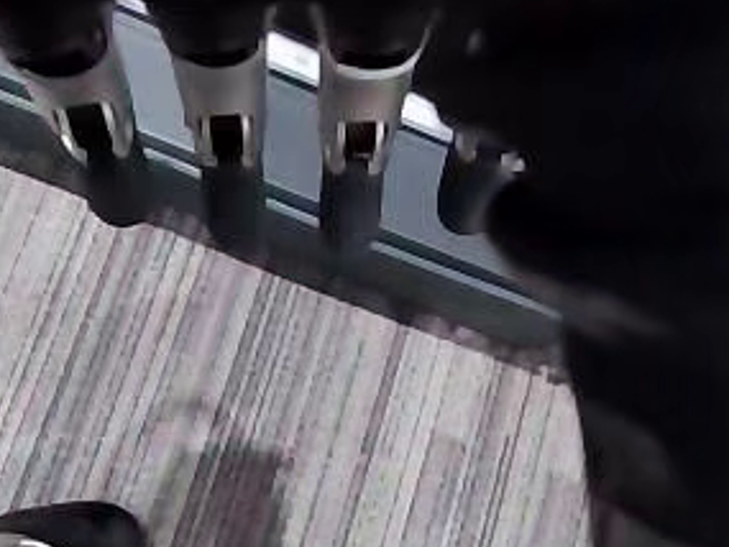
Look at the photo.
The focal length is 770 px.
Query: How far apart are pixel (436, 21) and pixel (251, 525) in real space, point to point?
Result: 50.6 cm
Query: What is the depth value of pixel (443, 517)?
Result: 56.2 cm
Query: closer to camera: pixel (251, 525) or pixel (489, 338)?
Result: Pixel (251, 525)
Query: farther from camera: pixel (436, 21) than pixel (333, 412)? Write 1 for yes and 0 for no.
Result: 0
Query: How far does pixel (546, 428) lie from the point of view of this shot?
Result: 60.4 cm
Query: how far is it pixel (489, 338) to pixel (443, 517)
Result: 14.7 cm
